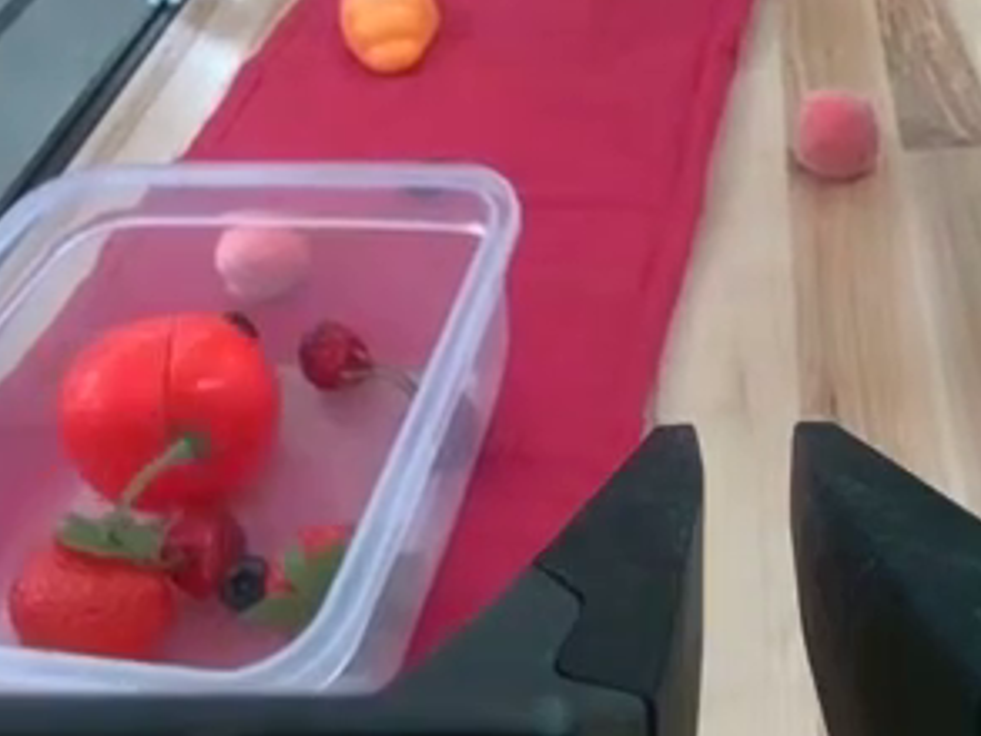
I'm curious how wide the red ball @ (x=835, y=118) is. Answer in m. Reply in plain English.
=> I'd say 0.030 m.
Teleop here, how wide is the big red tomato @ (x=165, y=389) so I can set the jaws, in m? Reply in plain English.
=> It measures about 0.058 m.
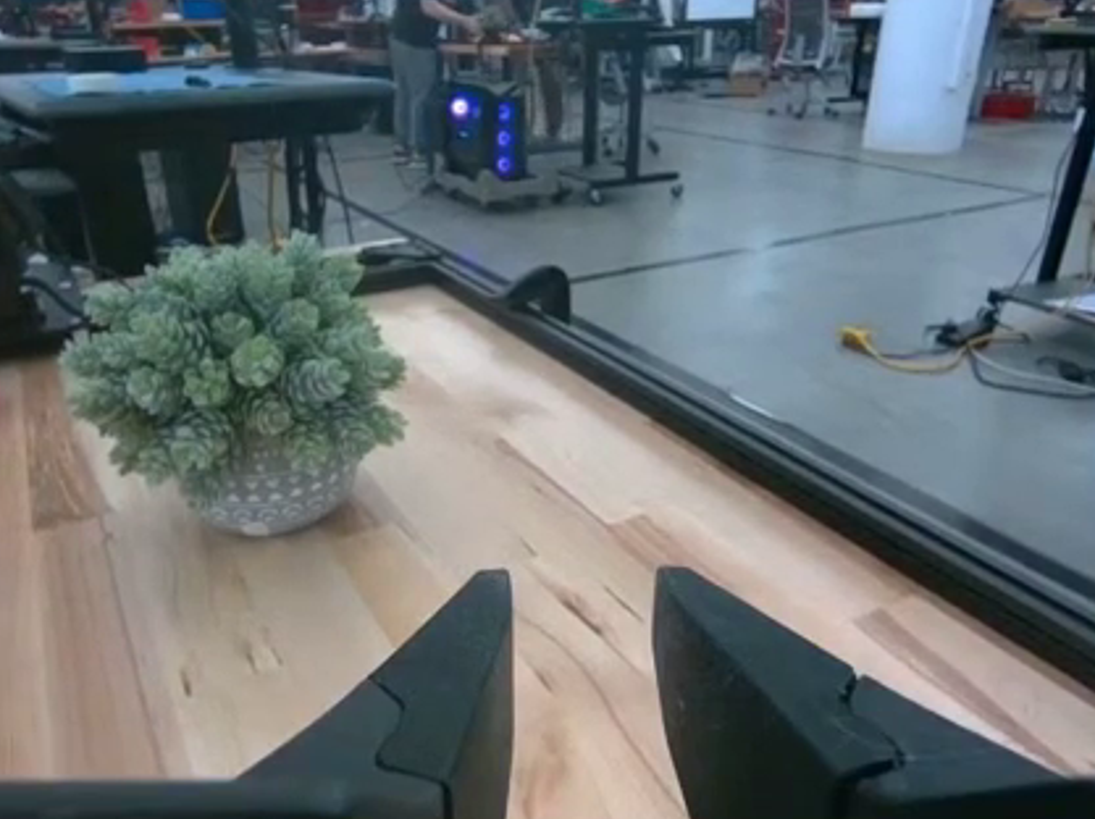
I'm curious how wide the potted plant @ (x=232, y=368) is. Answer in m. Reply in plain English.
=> I'd say 0.129 m.
